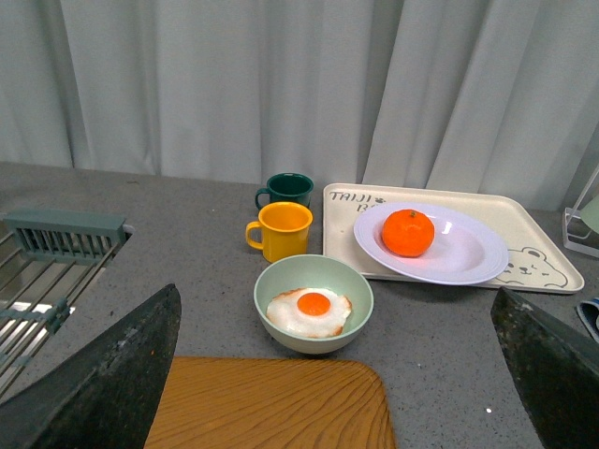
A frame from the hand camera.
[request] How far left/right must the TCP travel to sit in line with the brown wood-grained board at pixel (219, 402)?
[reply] Left: 0.085m
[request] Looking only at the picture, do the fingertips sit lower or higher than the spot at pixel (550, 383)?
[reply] Higher
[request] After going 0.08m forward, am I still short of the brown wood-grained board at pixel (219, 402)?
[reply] Yep
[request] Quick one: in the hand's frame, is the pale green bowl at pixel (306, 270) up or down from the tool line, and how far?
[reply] Down: 0.217m
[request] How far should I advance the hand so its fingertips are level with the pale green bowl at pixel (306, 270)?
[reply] 0.308m
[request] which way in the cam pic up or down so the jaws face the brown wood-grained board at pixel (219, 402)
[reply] Down
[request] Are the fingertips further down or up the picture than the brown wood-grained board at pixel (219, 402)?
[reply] Up
